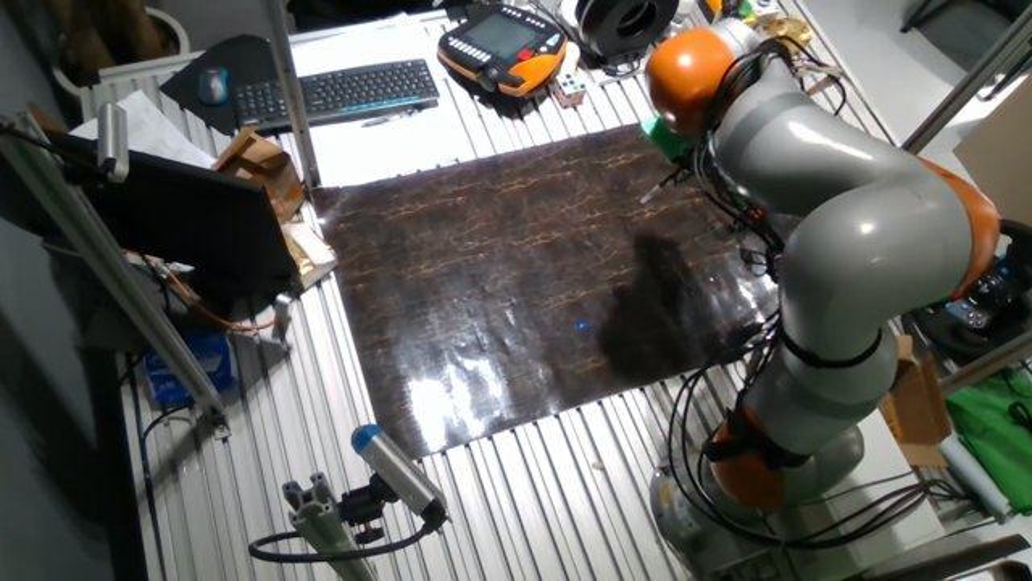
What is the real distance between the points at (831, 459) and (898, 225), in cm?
40.4
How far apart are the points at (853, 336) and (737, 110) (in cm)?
30.5
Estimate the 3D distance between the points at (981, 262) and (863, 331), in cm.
12.6
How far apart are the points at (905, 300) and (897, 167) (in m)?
0.154
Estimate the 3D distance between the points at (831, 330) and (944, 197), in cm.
16.5
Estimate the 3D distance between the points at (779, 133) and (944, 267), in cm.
23.2
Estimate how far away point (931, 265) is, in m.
0.694
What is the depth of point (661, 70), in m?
0.977
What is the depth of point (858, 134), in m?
0.811
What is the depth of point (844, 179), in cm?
80.6
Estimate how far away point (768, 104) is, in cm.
85.9
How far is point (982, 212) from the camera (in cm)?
71.4
